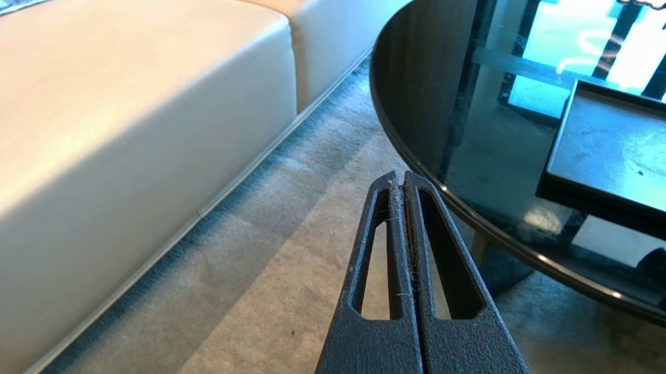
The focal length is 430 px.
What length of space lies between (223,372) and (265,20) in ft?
2.333

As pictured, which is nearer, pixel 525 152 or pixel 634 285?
pixel 634 285

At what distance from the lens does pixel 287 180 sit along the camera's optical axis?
1.197 m

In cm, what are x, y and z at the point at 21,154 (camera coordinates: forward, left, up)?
(61.5, 41.7, 4.3)

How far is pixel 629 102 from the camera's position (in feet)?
2.070

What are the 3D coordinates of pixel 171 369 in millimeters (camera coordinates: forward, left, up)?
(823, 303, -346)

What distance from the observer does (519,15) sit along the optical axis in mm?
864

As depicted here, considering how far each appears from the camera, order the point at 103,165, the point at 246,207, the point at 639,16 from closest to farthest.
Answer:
the point at 103,165 → the point at 639,16 → the point at 246,207

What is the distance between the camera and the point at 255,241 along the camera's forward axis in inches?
41.14

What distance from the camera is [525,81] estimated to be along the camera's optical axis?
0.695 meters

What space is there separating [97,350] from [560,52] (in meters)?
1.031

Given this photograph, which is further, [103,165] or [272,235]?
[272,235]

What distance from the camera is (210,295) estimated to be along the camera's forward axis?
93.8 cm

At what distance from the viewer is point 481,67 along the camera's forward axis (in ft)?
2.380

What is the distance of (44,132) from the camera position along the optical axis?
2.118 feet

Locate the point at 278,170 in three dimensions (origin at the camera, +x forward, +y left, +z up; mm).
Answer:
(1226, 149, 42)

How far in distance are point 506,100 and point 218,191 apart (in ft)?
1.977

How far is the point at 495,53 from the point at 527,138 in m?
0.237

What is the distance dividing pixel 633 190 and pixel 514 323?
0.440 meters

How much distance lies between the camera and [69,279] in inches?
26.67

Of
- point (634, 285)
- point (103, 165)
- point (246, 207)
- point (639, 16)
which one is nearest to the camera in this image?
point (634, 285)

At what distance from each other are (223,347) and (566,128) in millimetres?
717

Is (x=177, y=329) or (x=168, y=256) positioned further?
(x=168, y=256)
